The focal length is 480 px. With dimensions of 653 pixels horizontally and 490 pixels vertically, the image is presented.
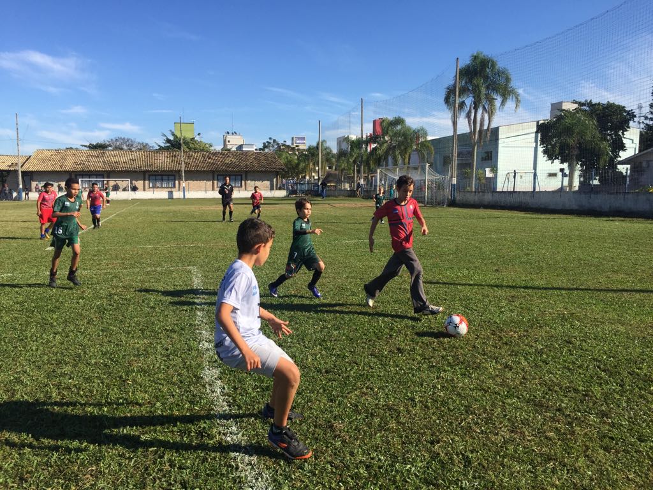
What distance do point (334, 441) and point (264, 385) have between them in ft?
3.42

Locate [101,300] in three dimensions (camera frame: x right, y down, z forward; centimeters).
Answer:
(-330, 81, 710)

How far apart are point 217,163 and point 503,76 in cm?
3774

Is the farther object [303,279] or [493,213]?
[493,213]

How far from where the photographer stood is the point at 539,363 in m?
4.64

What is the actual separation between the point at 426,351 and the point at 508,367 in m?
0.81

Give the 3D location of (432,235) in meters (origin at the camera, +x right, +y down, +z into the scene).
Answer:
(3.44, -0.32, 15.67)

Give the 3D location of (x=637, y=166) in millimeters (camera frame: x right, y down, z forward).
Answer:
(16398, -4154, 25516)

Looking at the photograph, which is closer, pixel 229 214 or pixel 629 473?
pixel 629 473

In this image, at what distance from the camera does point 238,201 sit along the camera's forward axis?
47.9 metres

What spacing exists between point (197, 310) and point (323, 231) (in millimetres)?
10822

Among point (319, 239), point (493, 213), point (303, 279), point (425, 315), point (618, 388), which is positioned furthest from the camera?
point (493, 213)

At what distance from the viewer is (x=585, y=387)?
4.10 m

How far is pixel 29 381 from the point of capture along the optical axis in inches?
166

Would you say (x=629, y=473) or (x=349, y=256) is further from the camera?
(x=349, y=256)

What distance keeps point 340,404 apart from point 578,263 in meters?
8.18

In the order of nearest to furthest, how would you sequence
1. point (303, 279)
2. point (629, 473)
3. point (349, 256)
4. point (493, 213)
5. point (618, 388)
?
point (629, 473) < point (618, 388) < point (303, 279) < point (349, 256) < point (493, 213)

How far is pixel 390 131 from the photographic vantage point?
5338cm

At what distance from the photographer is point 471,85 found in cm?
4069

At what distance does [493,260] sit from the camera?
10539 mm

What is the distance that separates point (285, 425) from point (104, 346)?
2831mm

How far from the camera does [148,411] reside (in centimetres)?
372

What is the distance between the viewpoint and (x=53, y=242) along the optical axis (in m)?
8.43
